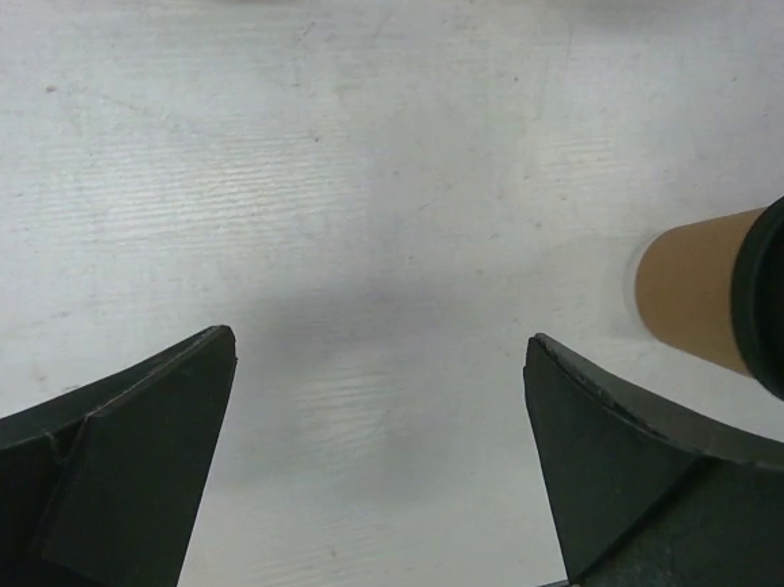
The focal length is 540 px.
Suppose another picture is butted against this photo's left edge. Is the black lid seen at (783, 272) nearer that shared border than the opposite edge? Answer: no
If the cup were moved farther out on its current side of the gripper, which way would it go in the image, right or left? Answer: right
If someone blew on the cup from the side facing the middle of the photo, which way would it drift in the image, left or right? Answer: right
